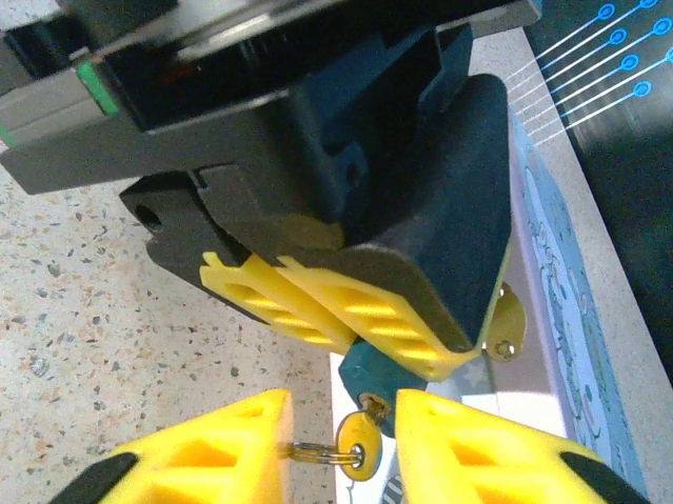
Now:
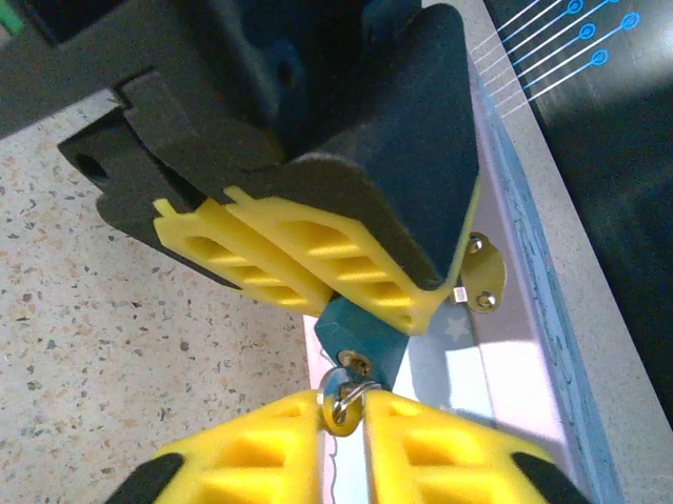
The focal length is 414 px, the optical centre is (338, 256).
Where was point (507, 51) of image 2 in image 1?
[545, 78]
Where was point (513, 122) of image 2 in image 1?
[549, 150]
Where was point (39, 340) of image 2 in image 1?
[105, 362]
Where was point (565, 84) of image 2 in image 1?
[604, 114]
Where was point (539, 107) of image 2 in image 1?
[577, 135]
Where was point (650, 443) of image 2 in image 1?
out of view
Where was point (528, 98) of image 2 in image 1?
[565, 126]
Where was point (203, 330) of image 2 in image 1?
[252, 357]
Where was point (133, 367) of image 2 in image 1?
[187, 391]
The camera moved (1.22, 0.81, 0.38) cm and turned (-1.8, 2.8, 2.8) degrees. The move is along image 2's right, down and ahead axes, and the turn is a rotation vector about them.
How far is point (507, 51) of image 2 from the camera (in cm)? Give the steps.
Match in image 1: (545, 78)
Lens distortion: small
Corrected for the turn = (545, 78) rotated by (1.8, -2.8, -2.8) degrees = (514, 57)
Disparity in x = 514 - 507 = 7 px, too small to triangulate
Estimated depth ≈ 57.2 cm
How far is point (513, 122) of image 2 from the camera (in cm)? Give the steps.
Match in image 1: (549, 150)
Lens distortion: small
Corrected for the turn = (549, 150) rotated by (1.8, -2.8, -2.8) degrees = (520, 129)
Disparity in x = 520 - 513 = 7 px, too small to triangulate
Estimated depth ≈ 47.5 cm
